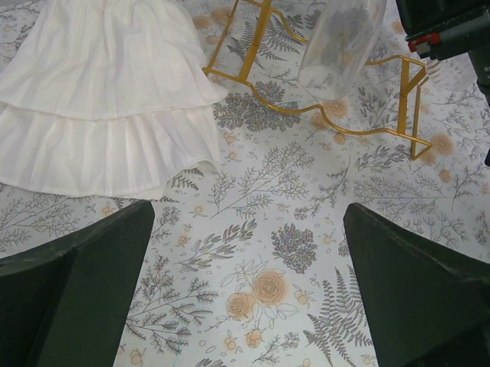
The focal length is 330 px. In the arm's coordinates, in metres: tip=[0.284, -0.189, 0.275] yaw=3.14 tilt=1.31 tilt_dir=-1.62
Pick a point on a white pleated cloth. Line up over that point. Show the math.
White pleated cloth: at (99, 108)
Where the gripper would land: (205, 277)
Gap right in the picture ≈ -0.141 m
Gap up in the picture ≈ 0.185 m
Picture right, in the arm's axes = (cos(yaw), sin(yaw)) = (cos(3.14), sin(3.14)) = (-1.000, 0.002)
Picture up, in the arm's axes = (-sin(yaw), cos(yaw)) = (-0.002, -1.000)
Move = gap right * picture right + gap up * picture up = -0.141 * (-1.000, 0.002) + 0.185 * (-0.002, -1.000) = (0.141, -0.185) m
New position = tip + move = (0.284, -0.189) + (0.141, -0.185) = (0.425, -0.374) m
Length of the move = sqrt(0.141^2 + (-0.185)^2) = 0.233 m
Lined up before moving (within 0.02 m)? 0.233 >= 0.02, so no
